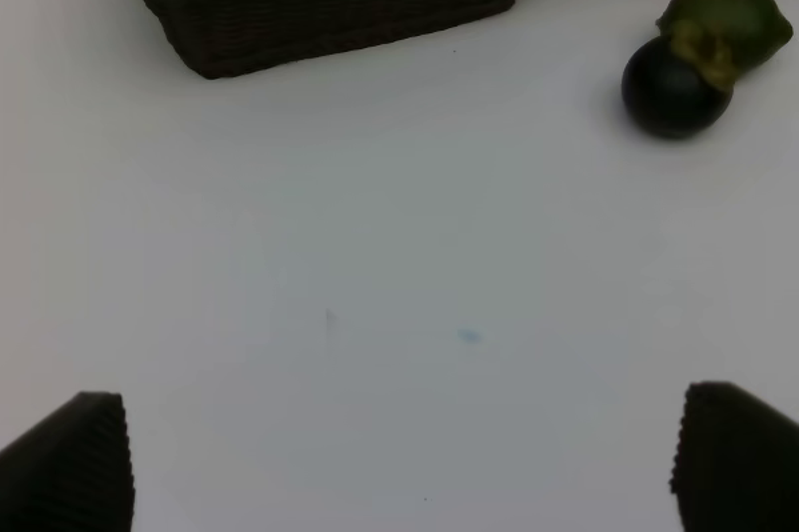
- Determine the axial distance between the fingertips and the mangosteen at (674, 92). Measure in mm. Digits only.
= 354
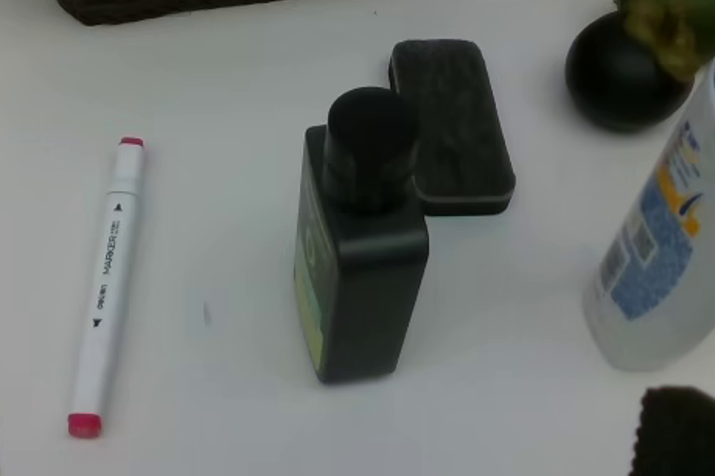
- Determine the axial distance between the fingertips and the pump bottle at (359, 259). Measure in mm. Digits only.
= 187
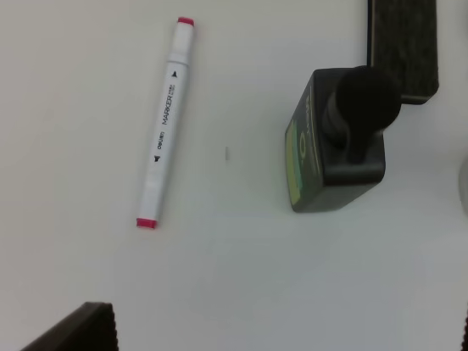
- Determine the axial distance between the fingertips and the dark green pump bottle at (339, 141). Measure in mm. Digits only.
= 142
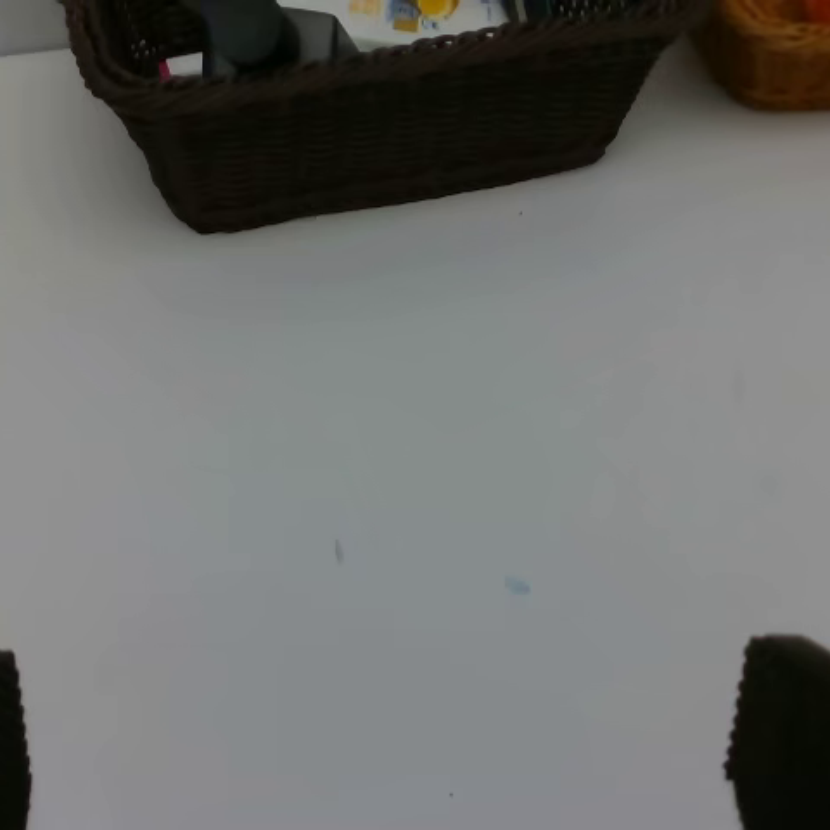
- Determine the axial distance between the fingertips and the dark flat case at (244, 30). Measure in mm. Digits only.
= 396
